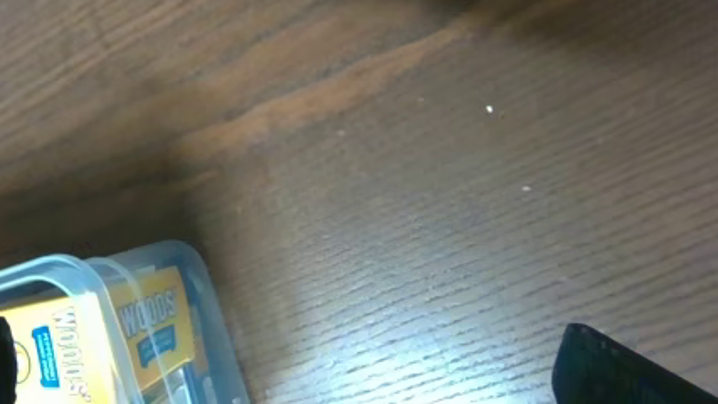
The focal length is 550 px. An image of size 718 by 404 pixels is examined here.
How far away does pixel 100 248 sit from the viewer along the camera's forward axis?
271 mm

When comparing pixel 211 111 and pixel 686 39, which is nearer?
pixel 686 39

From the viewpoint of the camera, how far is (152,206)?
26.3 centimetres

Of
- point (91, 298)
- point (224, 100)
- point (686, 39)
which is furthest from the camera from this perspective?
point (224, 100)

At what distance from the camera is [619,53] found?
222mm

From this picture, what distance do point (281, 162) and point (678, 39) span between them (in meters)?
0.164

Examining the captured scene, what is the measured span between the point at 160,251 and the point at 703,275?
0.222 m

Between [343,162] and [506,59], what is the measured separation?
0.080m

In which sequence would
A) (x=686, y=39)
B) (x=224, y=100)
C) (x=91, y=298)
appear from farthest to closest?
(x=224, y=100) → (x=686, y=39) → (x=91, y=298)

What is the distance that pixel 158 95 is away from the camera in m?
0.255

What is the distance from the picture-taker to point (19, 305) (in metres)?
0.188

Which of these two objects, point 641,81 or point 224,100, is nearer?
point 641,81

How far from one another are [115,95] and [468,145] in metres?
0.172

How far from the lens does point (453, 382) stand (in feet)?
0.816

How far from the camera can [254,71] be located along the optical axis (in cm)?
24.6

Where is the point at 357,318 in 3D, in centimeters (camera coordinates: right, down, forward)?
(-0.2, 5.2, 25.2)

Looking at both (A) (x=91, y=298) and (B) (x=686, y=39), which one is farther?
(B) (x=686, y=39)

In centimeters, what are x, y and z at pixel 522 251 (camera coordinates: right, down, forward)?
(6.6, 2.0, 23.7)

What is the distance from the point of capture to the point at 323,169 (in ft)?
0.808

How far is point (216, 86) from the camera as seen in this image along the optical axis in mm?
250

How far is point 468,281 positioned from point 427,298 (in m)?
0.019

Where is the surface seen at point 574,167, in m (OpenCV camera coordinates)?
(0.084, -0.014, 0.229)

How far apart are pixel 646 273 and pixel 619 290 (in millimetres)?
12
